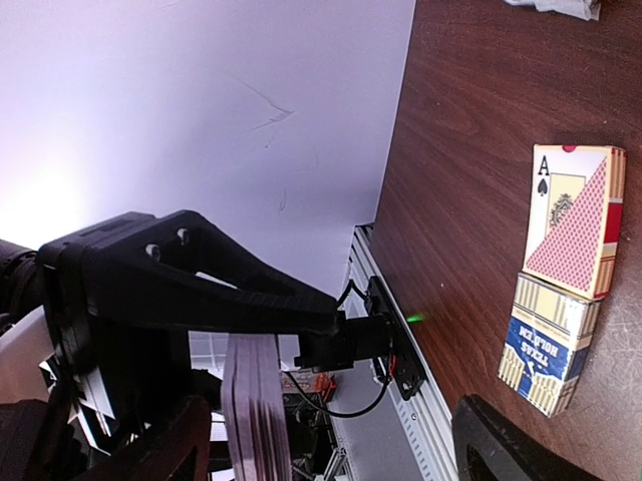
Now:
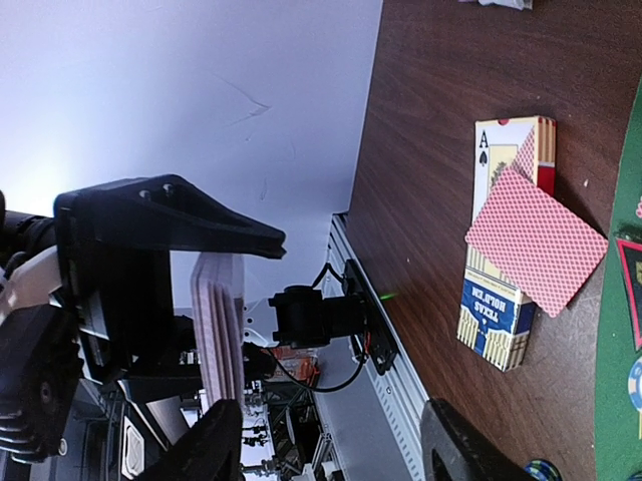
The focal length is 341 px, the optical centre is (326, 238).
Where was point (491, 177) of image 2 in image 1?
[551, 210]
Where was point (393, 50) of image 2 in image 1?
[429, 55]
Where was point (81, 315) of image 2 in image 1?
[81, 388]
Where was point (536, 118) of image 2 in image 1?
[609, 149]
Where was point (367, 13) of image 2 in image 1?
[398, 14]
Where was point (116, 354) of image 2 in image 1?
[126, 426]
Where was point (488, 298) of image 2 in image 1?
[537, 340]
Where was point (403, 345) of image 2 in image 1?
[432, 372]
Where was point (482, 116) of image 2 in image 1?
[536, 137]
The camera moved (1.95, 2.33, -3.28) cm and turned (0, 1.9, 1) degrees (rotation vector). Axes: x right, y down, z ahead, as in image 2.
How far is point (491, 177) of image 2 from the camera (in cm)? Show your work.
Match in image 1: (551, 210)
Lens distortion: too large to triangulate
Estimated depth ≈ 22.8 cm
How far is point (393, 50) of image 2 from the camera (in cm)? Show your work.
Match in image 1: (429, 55)
Lens distortion: too large to triangulate
Estimated depth ≈ 38.6 cm
